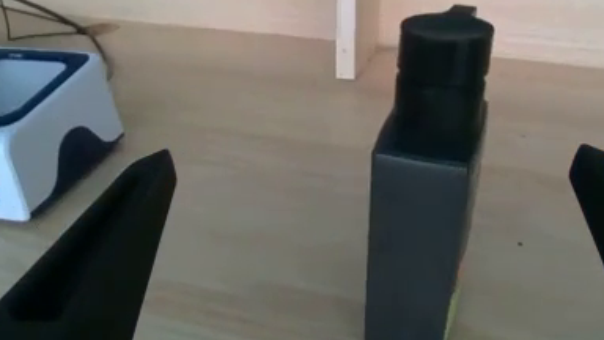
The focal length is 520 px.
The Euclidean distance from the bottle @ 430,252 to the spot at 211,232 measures 181mm.
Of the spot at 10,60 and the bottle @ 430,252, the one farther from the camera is the spot at 10,60.
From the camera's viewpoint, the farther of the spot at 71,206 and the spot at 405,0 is the spot at 405,0.
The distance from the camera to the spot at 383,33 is 542mm.
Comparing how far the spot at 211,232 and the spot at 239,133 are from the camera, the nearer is the spot at 211,232.
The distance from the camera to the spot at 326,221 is 336mm.
